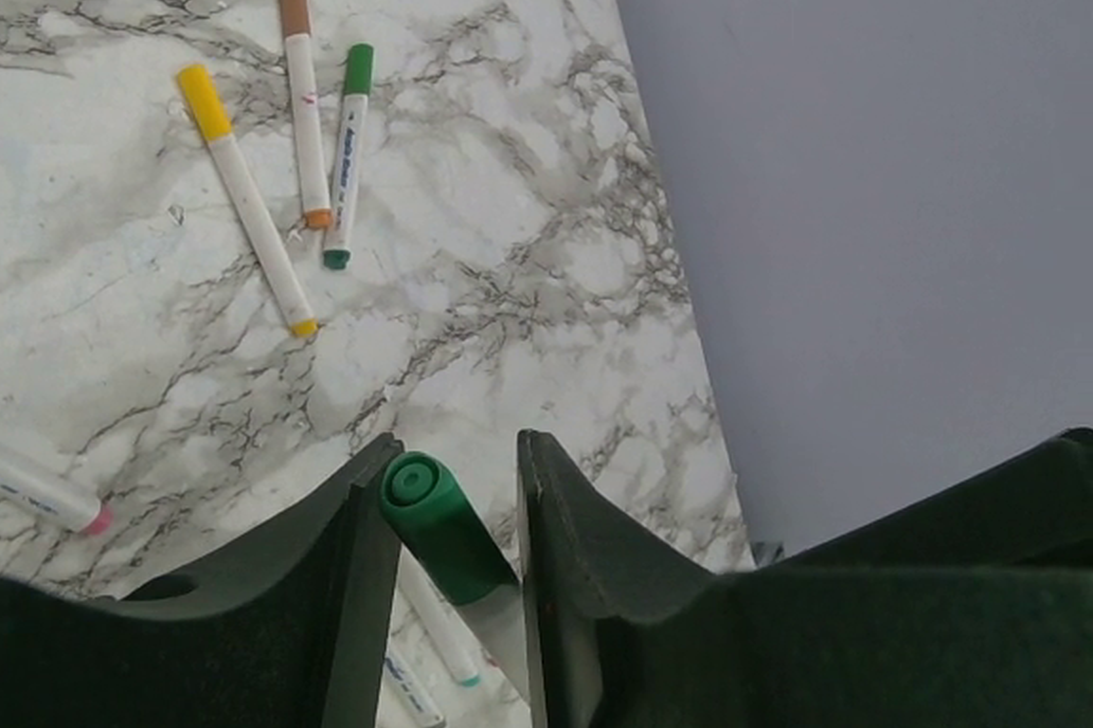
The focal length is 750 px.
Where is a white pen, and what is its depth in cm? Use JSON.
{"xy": [196, 84], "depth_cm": 30.9}
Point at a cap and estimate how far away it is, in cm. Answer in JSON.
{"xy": [423, 505], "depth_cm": 12.3}
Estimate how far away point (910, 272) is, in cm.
59.7
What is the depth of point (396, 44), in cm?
41.8
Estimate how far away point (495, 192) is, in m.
0.470
